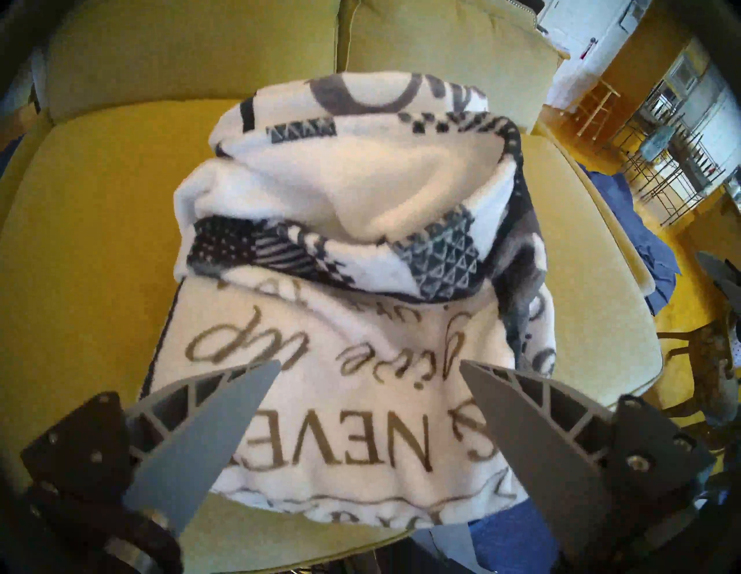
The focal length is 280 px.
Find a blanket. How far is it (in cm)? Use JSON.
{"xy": [361, 320], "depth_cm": 19.8}
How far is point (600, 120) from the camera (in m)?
2.55
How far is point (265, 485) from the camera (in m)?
0.16
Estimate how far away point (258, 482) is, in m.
0.16
